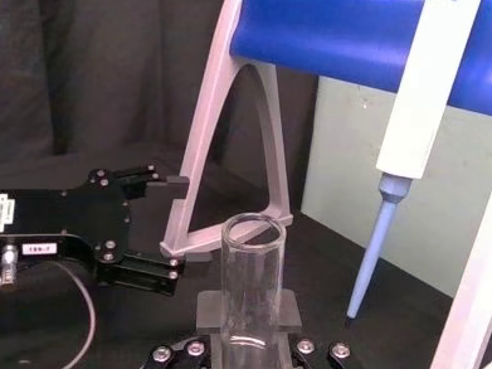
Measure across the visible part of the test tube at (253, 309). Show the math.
Actual size ~ 1.6 cm
Opposite edges: (222, 309), (278, 310)
Size in pixels = sqrt((278 - 222)**2 + (310 - 309)**2) = 56 px
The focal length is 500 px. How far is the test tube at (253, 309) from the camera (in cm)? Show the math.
Distance = focal length * actual size / size in pixels = 500 * 1.6 / 56 = 14.3 cm
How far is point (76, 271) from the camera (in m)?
0.470
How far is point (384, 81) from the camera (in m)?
0.335
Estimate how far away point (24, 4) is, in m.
0.686
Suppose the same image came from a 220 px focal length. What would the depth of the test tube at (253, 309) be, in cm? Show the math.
Distance = focal length * actual size / size in pixels = 220 * 1.6 / 56 = 6.3 cm
